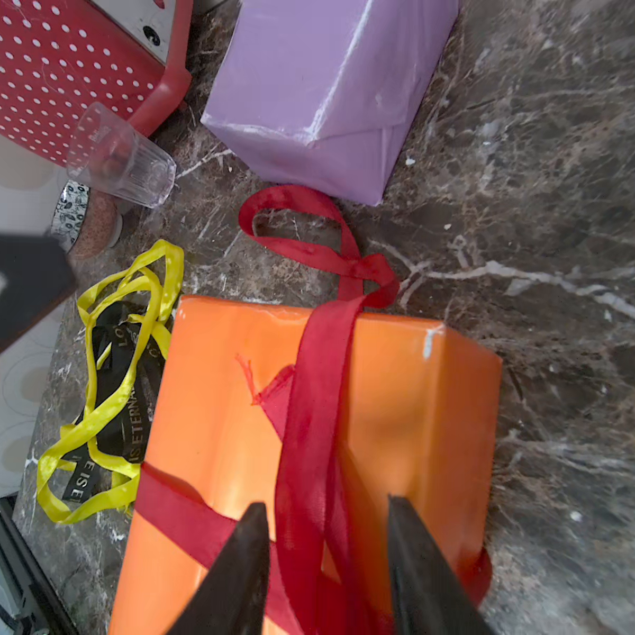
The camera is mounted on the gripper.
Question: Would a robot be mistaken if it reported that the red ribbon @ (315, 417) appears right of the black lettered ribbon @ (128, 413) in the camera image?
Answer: no

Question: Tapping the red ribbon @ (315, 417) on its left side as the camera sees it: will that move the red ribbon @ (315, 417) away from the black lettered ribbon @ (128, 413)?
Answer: yes

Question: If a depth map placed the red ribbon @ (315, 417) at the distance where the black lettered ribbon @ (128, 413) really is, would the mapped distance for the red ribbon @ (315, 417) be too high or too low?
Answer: too high

